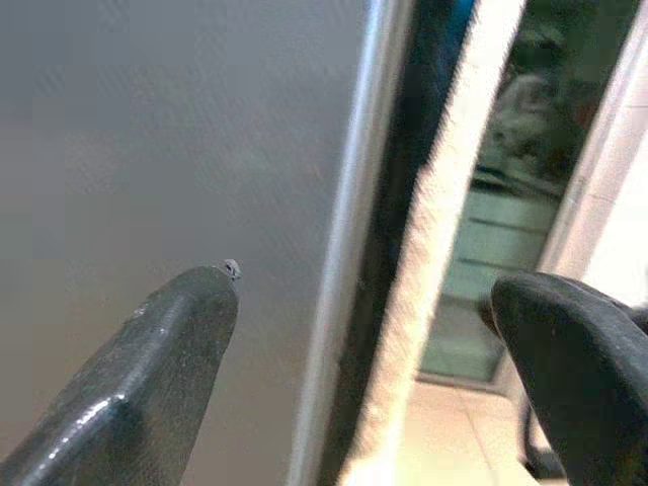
Query: Which is nearer to us in this shot, pixel (221, 128) or pixel (323, 385)? Tell me briefly.
Result: Comparing pixel (221, 128) and pixel (323, 385), the smaller distance from the camera belongs to pixel (221, 128).
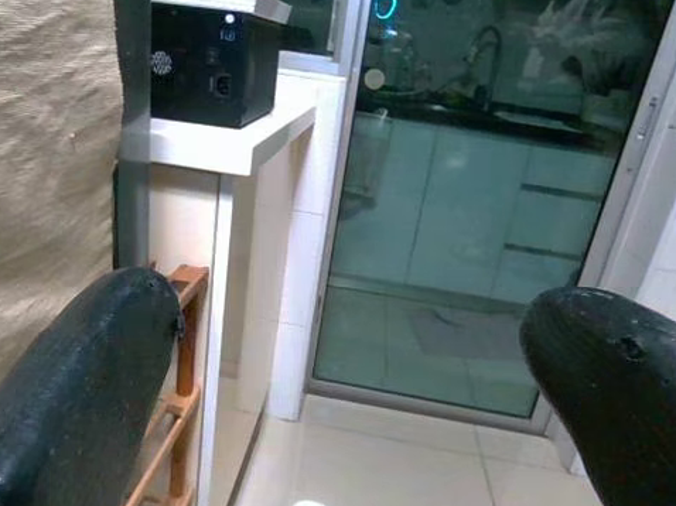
Query: Which is nearer to us in this shot, pixel (202, 472) or pixel (566, 331)? Tell me briefly.
Result: Comparing pixel (202, 472) and pixel (566, 331), the smaller distance from the camera belongs to pixel (566, 331).
